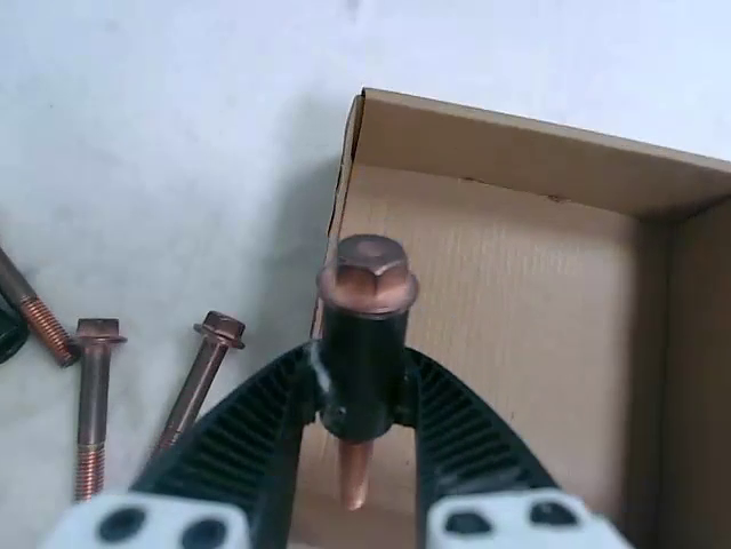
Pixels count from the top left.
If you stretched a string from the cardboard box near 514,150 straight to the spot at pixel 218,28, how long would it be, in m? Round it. I'd say 0.15 m.
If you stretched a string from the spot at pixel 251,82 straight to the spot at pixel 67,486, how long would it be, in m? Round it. I'd say 0.18 m.
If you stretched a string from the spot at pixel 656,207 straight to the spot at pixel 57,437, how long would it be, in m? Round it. I'd say 0.26 m.
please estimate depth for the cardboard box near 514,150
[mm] The depth is 198 mm.
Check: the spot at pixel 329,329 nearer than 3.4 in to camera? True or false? False
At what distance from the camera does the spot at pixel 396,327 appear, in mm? 112 mm from the camera.
